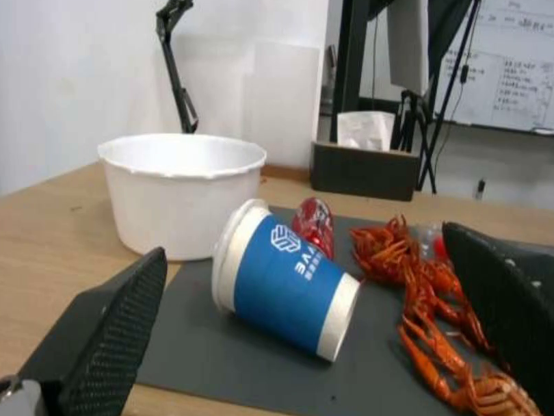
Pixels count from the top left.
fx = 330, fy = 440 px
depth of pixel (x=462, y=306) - 14.7in
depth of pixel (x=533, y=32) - 86.9in
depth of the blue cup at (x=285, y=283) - 10.9in
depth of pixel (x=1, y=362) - 10.1in
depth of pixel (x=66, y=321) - 3.1in
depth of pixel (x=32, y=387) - 2.4in
